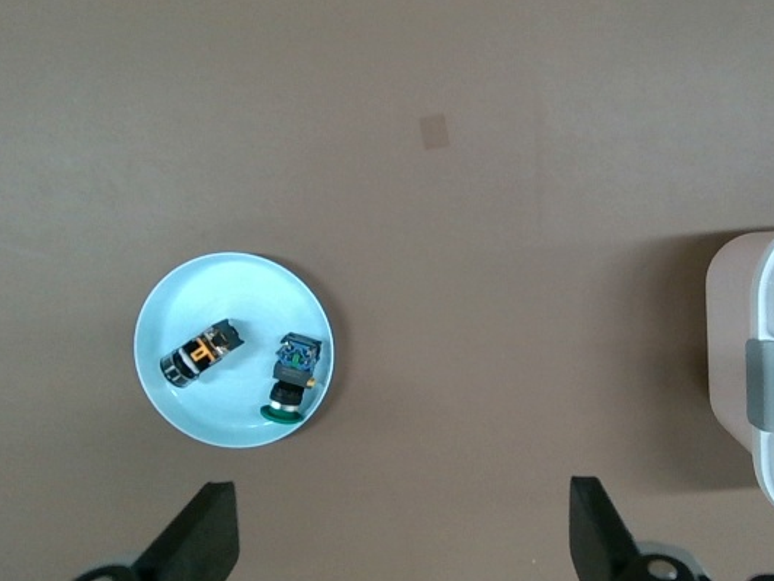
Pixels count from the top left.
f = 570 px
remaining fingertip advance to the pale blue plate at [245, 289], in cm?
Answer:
Around 37.2 cm.
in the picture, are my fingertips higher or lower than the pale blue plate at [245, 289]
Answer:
Lower.
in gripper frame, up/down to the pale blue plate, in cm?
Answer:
1.8 cm up.
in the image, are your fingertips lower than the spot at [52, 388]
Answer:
Yes.
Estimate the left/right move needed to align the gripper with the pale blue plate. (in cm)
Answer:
17.8 cm left.
